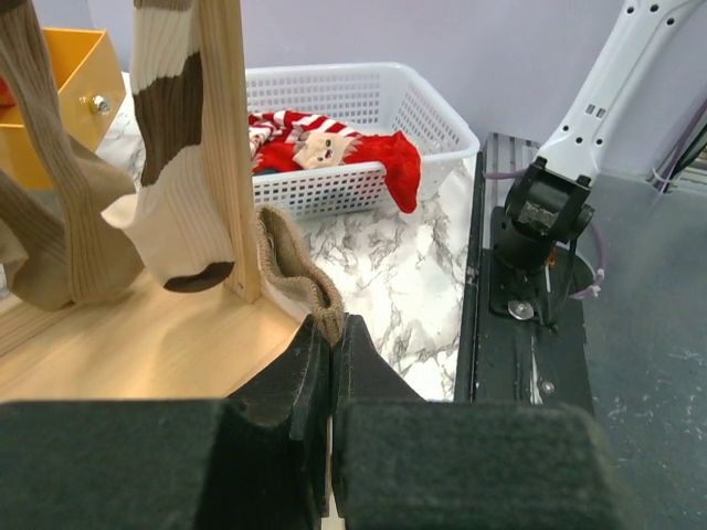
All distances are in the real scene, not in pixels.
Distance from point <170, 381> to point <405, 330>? ~24.6 cm
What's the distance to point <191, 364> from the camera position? I'd estimate 42.3 cm.
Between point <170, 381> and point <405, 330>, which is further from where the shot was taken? I think point <405, 330>.
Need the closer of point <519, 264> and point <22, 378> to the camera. Point <22, 378>, by the look of it.
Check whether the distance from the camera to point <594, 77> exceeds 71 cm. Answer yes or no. No.
